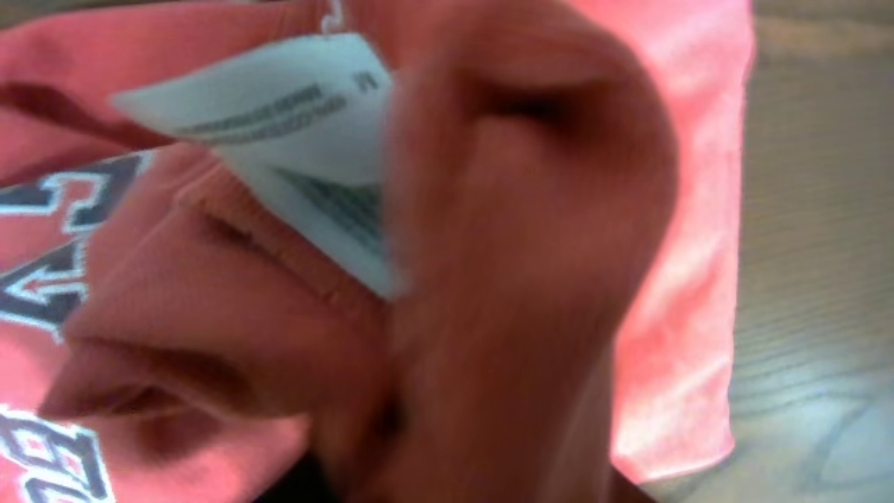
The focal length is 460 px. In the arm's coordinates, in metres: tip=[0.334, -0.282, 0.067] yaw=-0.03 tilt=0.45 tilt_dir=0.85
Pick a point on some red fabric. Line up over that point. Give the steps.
Red fabric: at (687, 35)
Where the gripper would land: (389, 323)
Gap right in the picture ≈ 0.115 m
Gap up in the picture ≈ 0.108 m
Picture right, in the arm's axes = (cos(yaw), sin(yaw)) = (cos(-0.03), sin(-0.03)) = (1.000, -0.030)
Picture up, in the arm's axes = (-sin(yaw), cos(yaw)) = (0.030, 1.000)
Move = gap right · picture right + gap up · picture up = 0.115 · (1.000, -0.030) + 0.108 · (0.030, 1.000) = (0.118, 0.105) m
Target = tip + move = (0.334, -0.282) + (0.118, 0.105) = (0.452, -0.177) m
Distance to move = √(0.118² + 0.105²) = 0.158 m
Already lined up (within 0.02 m)? 0.158 ≥ 0.02, so no
